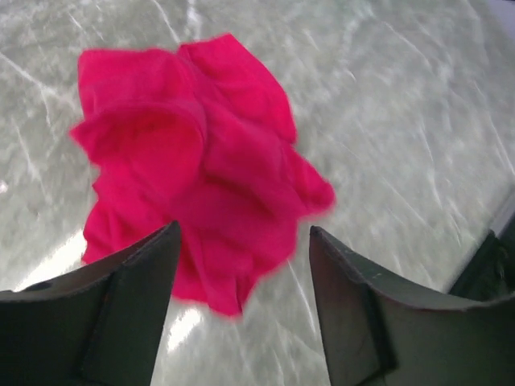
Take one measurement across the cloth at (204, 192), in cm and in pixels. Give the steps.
Actual size ≈ 24.7 cm
Edge pixels: (191, 44), (216, 310)
Apparent size = √((216 - 191)² + (310 - 44)²) = 267 px
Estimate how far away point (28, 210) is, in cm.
26.0
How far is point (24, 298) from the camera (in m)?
0.06
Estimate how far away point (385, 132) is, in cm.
37.8
